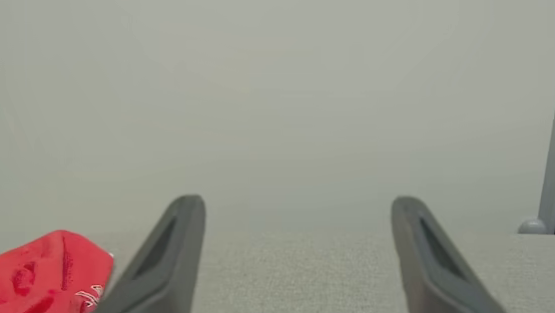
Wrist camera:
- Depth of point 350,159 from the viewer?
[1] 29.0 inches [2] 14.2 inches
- 1
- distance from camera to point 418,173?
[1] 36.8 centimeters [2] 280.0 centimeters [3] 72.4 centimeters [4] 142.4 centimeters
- 3
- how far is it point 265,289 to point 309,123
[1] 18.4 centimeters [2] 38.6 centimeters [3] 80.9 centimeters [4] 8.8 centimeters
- 2
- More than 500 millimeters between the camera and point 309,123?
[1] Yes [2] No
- 1
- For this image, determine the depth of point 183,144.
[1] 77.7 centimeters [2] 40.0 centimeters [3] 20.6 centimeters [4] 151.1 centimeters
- 1
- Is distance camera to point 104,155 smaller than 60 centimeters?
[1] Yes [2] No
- 2
